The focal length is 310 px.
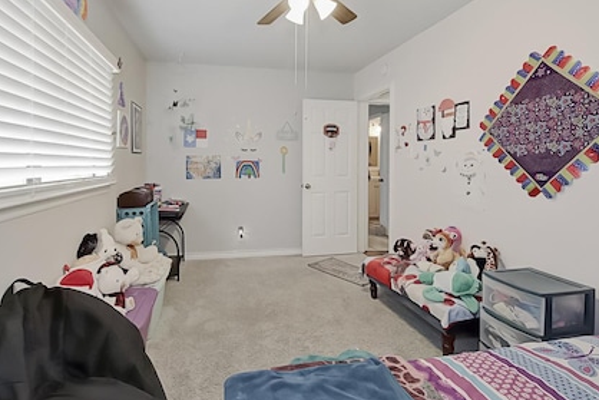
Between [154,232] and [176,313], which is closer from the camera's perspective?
[176,313]

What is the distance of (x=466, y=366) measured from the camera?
1.37m

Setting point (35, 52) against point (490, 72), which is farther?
point (490, 72)

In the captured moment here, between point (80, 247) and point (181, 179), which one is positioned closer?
point (80, 247)

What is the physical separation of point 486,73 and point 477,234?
1239 millimetres

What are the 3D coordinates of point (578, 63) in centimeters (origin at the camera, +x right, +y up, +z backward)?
(157, 81, -191)

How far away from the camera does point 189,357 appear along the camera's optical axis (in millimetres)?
2084

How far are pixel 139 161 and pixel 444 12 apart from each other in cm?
342

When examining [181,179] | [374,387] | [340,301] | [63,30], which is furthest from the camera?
[181,179]

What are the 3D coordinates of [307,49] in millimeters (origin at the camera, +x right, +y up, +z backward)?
(55, 1721, -3358)

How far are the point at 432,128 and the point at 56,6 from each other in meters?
3.00

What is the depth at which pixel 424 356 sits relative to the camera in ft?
7.45

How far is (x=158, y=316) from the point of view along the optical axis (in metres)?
2.44

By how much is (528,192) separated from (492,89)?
79cm

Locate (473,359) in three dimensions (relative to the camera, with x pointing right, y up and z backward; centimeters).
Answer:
(67, -61, -143)

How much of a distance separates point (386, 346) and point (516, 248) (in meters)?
1.12

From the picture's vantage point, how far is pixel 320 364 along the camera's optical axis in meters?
1.28

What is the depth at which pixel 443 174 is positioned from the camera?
9.76 feet

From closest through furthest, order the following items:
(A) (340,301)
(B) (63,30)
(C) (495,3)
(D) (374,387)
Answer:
(D) (374,387), (B) (63,30), (C) (495,3), (A) (340,301)

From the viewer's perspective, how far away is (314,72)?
166 inches

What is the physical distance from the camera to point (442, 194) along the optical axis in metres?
3.01

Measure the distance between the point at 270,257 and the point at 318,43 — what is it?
8.87 ft

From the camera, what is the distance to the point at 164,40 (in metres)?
2.92
